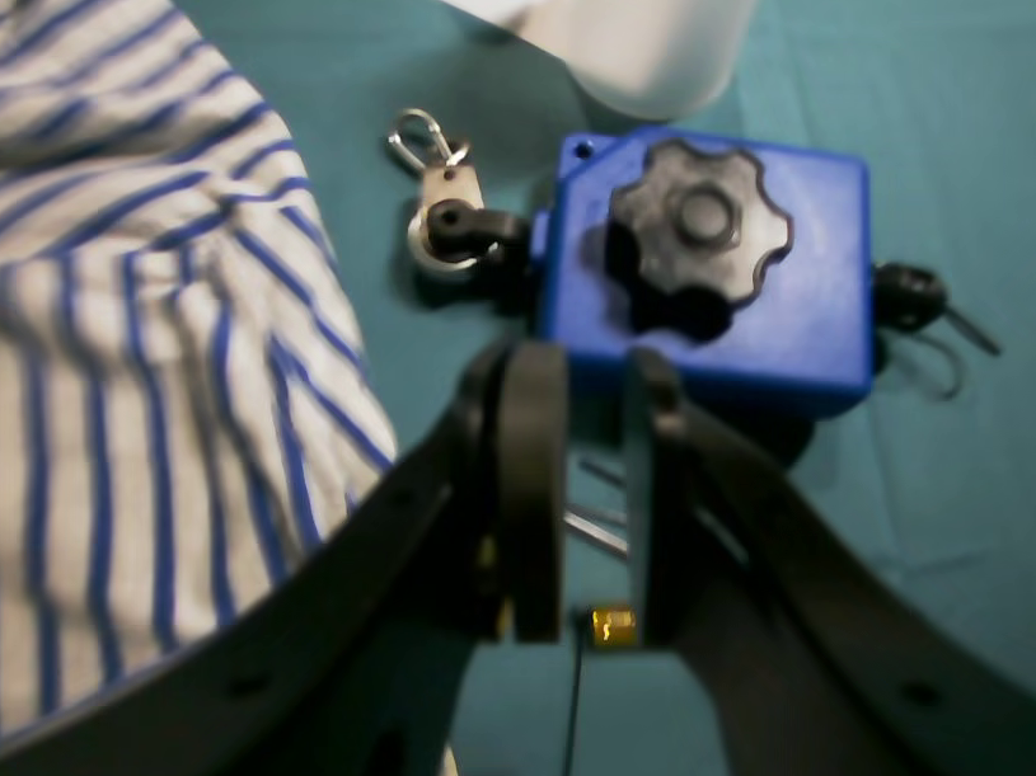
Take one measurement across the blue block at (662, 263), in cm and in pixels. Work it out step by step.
Physical size ≈ 12.3 cm
Endpoints: (538, 249), (869, 287)
Apparent size = sqrt((869 - 538)^2 + (287 - 249)^2) = 333 px
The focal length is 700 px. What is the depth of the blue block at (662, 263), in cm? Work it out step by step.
Depth = focal length * physical size / apparent size = 700 * 12.3 / 333 = 25.9 cm
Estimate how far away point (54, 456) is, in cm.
23.7
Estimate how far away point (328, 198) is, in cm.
27.2
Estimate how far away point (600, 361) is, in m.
0.241
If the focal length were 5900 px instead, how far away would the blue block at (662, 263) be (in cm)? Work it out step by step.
Depth = focal length * physical size / apparent size = 5900 * 12.3 / 333 = 217.9 cm
